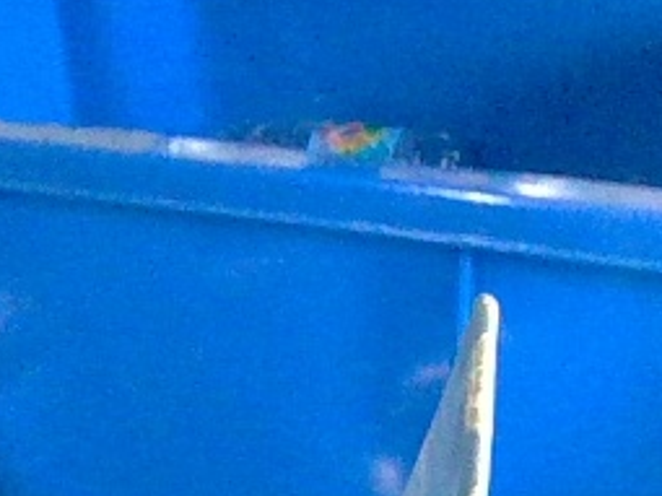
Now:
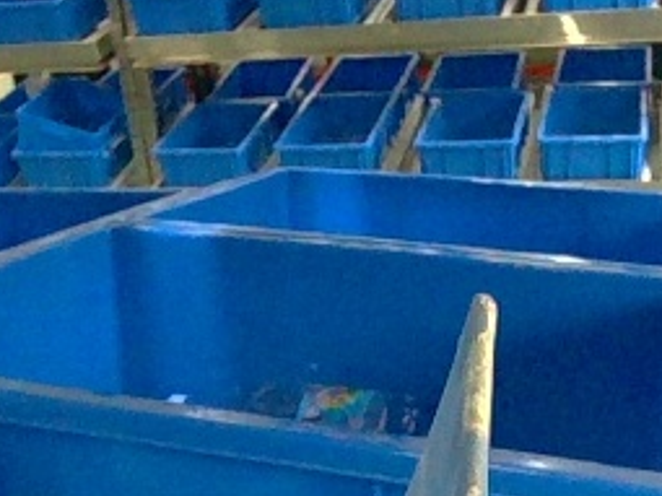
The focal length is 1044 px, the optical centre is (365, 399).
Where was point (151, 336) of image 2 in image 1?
[110, 69]
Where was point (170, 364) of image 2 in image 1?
[136, 106]
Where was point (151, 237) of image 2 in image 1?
out of view
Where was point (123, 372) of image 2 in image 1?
[78, 118]
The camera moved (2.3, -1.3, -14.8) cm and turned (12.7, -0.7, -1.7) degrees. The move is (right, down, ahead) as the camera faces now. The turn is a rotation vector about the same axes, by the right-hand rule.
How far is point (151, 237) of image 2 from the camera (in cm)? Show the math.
Same point in image 1: out of view, so can't triangulate
Depth by eye ≈ 78.7 cm
